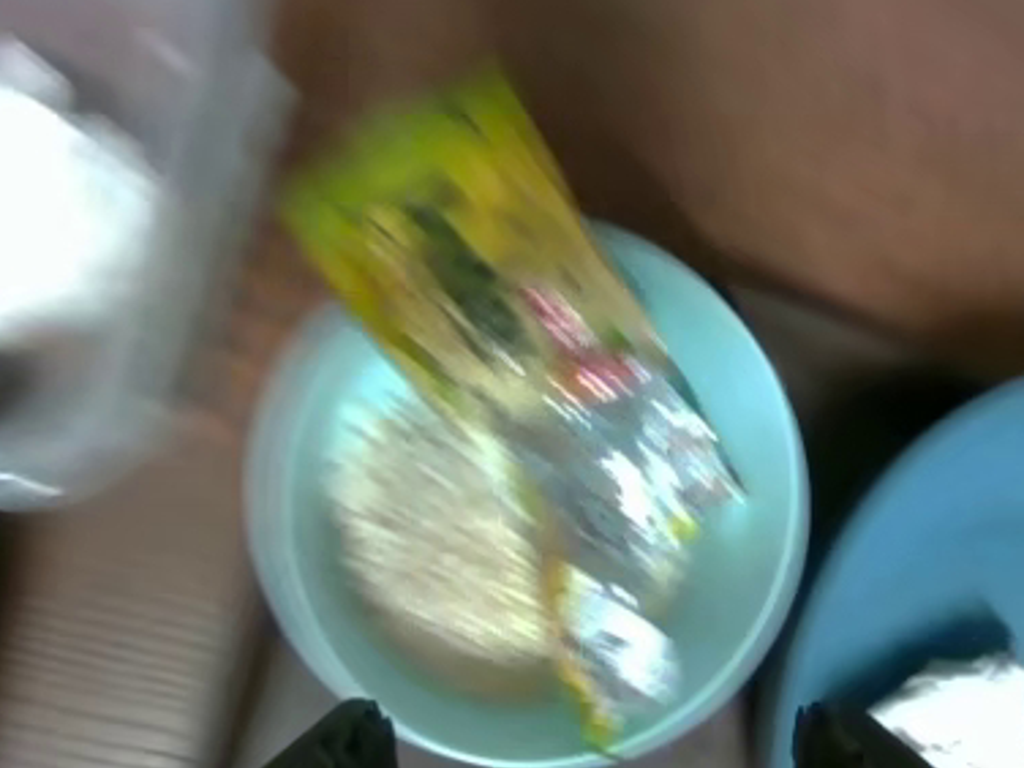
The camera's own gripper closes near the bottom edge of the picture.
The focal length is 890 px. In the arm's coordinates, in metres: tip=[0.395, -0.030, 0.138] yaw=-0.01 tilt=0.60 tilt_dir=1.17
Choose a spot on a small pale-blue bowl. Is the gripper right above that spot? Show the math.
Small pale-blue bowl: at (739, 529)
Spot straight below the gripper: (453, 619)
Error right in the picture ≈ 0.069 m
Error up in the picture ≈ 0.023 m
Picture right, in the arm's axes = (cos(yaw), sin(yaw)) = (cos(-0.01), sin(-0.01)) = (1.000, -0.010)
Picture up, in the arm's axes = (-sin(yaw), cos(yaw)) = (0.010, 1.000)
Move = error right × picture right + error up × picture up = 0.069 × (1.000, -0.010) + 0.023 × (0.010, 1.000) = (0.069, 0.022) m
New position = tip + move = (0.395, -0.030) + (0.069, 0.022) = (0.464, -0.008) m
Distance to move = √(0.069² + 0.022²) = 0.072 m
Lined up (within 0.02 m)? 0.072 ≥ 0.02, so no
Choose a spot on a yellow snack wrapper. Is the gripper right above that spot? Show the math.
Yellow snack wrapper: at (499, 295)
Spot straight below the gripper: (453, 619)
Error right in the picture ≈ 0.004 m
Error up in the picture ≈ 0.071 m
Picture right, in the arm's axes = (cos(yaw), sin(yaw)) = (cos(-0.01), sin(-0.01)) = (1.000, -0.010)
Picture up, in the arm's axes = (-sin(yaw), cos(yaw)) = (0.010, 1.000)
Move = error right × picture right + error up × picture up = 0.004 × (1.000, -0.010) + 0.071 × (0.010, 1.000) = (0.005, 0.071) m
New position = tip + move = (0.395, -0.030) + (0.005, 0.071) = (0.400, 0.041) m
Distance to move = √(0.005² + 0.071²) = 0.071 m
Lined up (within 0.02 m)? 0.071 ≥ 0.02, so no
